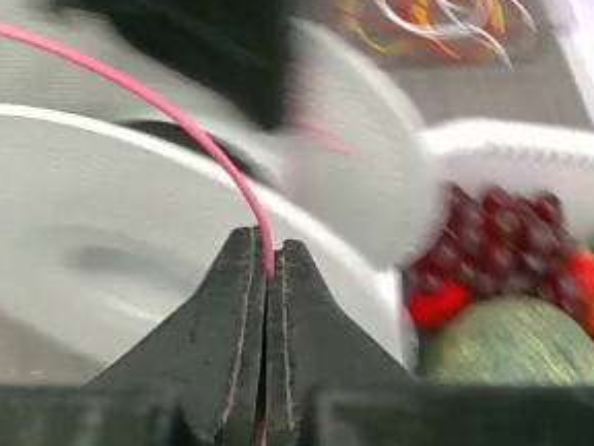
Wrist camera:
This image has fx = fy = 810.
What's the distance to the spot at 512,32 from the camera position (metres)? Its depth is about 0.763 metres.
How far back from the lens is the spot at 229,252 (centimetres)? Somewhere near 13.0 centimetres.
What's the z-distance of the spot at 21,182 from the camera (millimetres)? 248 millimetres, roughly.
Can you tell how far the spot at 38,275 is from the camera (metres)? Somewhere near 0.303 metres.
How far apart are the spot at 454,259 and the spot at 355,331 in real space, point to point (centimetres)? I get 42.6 centimetres.
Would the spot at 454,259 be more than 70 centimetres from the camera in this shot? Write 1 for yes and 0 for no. 0
